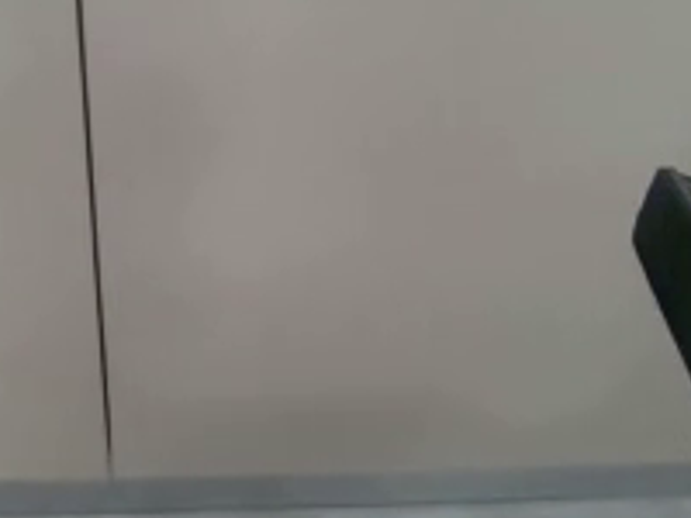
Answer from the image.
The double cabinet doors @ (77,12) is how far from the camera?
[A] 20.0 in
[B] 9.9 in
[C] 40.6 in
A
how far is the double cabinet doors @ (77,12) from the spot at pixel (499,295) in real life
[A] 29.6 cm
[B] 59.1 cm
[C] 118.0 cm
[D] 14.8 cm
A
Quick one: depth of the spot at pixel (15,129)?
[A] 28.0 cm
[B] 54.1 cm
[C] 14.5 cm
B
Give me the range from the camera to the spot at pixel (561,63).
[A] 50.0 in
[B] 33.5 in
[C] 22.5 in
C
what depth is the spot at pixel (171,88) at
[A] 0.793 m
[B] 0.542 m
B
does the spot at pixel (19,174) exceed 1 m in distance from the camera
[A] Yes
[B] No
B
